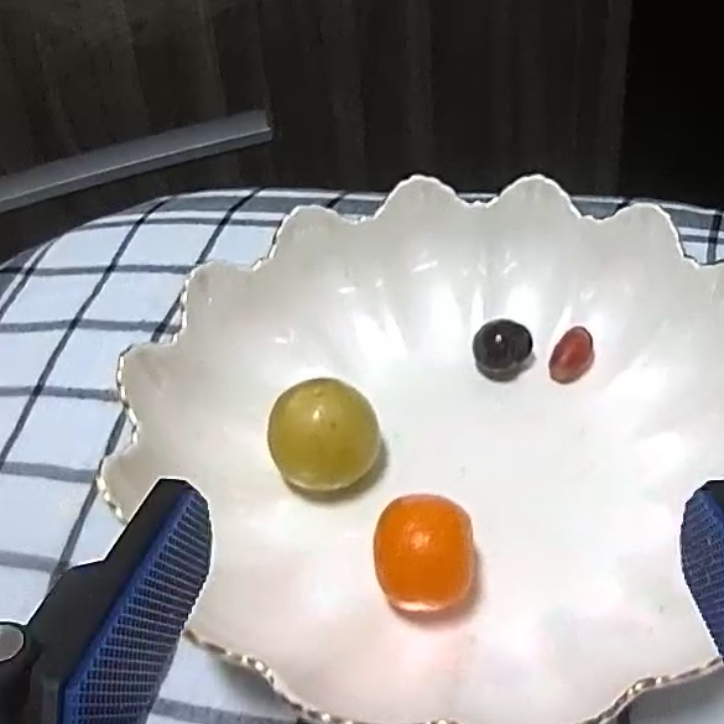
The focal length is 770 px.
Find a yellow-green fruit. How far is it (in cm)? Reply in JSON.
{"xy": [324, 436], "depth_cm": 30.3}
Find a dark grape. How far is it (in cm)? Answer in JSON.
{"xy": [500, 345], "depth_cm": 36.5}
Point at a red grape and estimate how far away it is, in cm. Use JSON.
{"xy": [572, 352], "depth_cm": 36.8}
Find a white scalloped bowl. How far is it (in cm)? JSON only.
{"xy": [683, 281], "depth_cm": 35.4}
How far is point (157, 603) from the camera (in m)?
0.091
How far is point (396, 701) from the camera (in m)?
0.232
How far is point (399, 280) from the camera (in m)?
0.397
